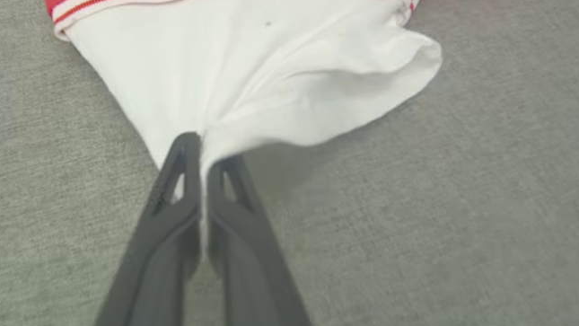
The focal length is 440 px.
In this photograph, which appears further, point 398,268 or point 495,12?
point 495,12

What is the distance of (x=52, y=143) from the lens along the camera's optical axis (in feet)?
0.524

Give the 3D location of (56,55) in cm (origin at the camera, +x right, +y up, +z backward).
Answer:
(-10.4, 4.8, -18.0)

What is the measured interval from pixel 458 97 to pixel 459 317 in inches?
3.45

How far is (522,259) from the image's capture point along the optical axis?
0.169 m

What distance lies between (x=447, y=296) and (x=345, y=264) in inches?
1.37

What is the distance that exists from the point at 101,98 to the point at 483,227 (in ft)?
0.504

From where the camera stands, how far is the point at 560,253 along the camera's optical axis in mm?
173

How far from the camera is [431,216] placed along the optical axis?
6.69 inches

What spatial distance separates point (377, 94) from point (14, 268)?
0.146 metres

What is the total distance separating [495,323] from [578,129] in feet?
0.300

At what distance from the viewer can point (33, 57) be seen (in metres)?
0.178

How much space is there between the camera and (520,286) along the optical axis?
16.5 cm

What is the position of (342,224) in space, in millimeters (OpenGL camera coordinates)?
(18, -22, -164)

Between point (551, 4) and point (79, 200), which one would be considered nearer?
point (79, 200)

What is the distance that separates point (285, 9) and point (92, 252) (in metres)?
0.125

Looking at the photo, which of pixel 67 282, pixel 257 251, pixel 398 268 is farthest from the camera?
pixel 398 268

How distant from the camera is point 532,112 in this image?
196 mm

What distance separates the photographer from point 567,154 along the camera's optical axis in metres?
0.190

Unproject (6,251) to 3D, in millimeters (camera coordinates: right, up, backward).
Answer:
(-96, -31, -140)

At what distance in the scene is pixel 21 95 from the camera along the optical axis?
0.168 m

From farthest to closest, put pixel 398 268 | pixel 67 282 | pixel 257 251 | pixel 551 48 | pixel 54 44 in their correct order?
pixel 551 48 > pixel 54 44 > pixel 398 268 > pixel 67 282 > pixel 257 251

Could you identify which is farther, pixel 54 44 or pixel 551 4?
pixel 551 4
